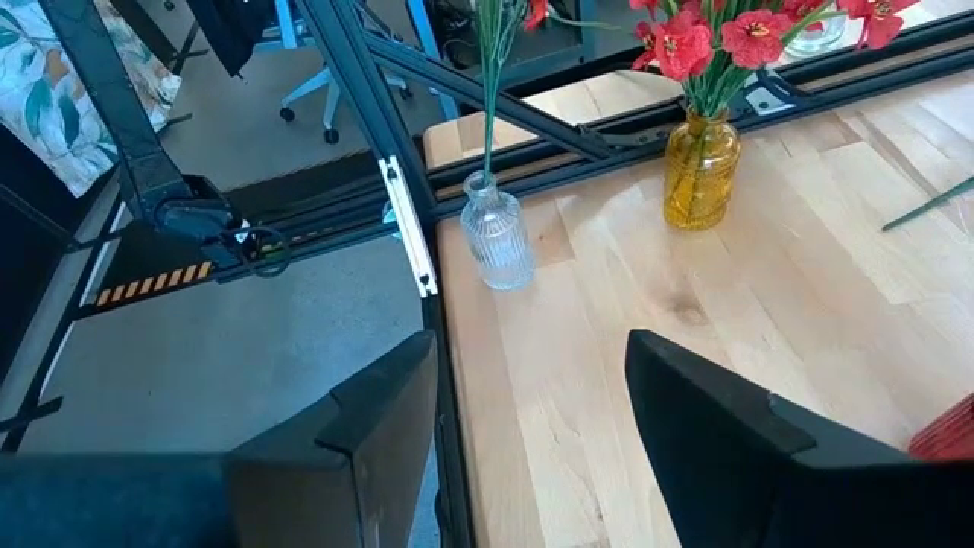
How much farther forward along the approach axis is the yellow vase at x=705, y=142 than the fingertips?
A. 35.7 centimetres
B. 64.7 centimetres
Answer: A.
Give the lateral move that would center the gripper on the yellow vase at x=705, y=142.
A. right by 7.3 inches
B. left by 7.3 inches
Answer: A.
